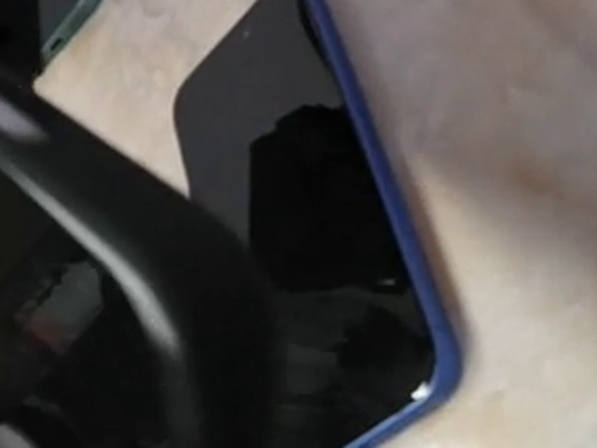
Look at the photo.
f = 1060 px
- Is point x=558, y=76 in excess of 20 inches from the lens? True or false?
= False.
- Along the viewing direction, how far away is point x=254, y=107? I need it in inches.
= 12.7
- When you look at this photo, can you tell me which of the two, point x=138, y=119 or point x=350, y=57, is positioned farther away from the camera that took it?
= point x=138, y=119
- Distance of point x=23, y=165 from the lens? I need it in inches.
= 4.2
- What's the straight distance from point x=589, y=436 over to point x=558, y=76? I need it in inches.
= 3.4
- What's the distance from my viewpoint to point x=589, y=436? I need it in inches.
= 8.7
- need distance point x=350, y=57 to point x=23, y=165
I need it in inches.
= 8.3
